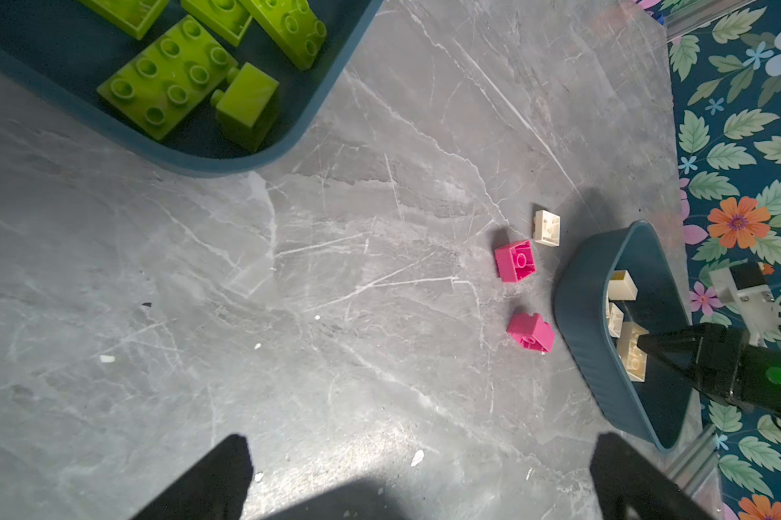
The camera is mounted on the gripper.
Does the green lego at 167,80 fail to be nearer the lens than the pink brick at 531,332?
no
After rotating the image 180 degrees, is the pink brick at 531,332 on the left or right of the green lego at 167,80?
left
If every pixel's x is replaced by image width minus x, does the pink brick at 531,332 then sit to the right or left of the green lego at 167,80?
left
If the pink brick at 531,332 gets picked up only if it is not farther from the camera than the square green brick at 247,104, does the pink brick at 531,332 get picked up?
no
Turn the image a quarter turn anticlockwise: which of the pink brick at 531,332 or the square green brick at 247,104 is then nearer the left-hand edge?
the square green brick
